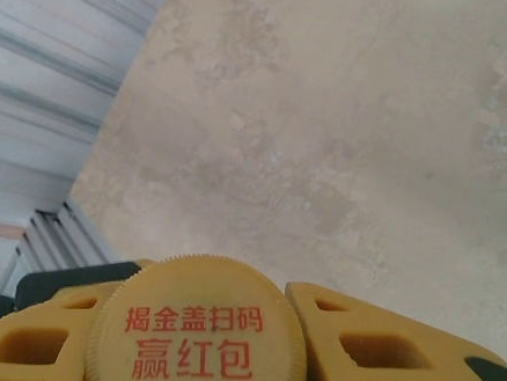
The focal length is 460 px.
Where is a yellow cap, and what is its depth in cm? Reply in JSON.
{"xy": [196, 338], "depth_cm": 6.3}
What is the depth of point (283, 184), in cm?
44.7
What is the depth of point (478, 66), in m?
0.351
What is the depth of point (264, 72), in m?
0.506
